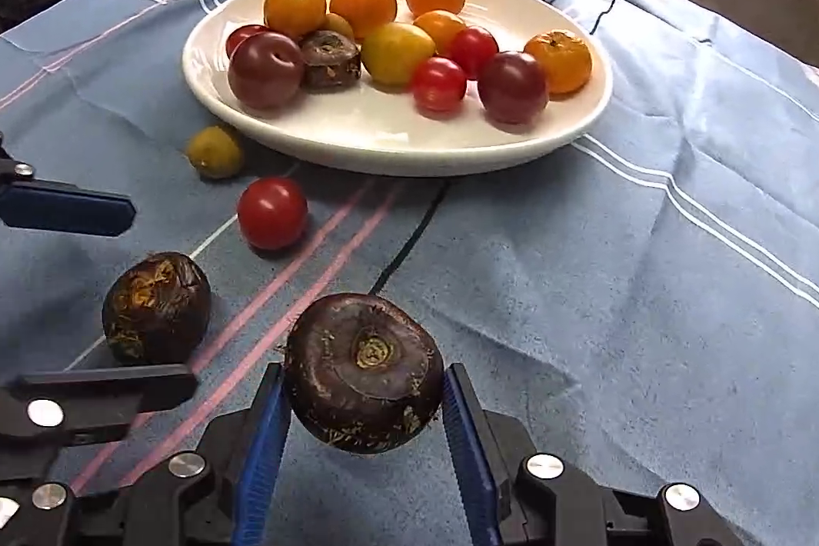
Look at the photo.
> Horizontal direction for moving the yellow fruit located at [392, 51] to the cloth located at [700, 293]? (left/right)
Right.
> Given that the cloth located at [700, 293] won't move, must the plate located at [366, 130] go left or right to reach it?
Right.
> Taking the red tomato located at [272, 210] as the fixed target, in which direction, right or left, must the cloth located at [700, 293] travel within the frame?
Left.
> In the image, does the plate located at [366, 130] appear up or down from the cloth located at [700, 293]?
Up.
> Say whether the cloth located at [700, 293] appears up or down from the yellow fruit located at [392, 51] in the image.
Down.
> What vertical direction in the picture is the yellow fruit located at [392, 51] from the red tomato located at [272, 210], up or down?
Up.
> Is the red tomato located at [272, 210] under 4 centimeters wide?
Yes.
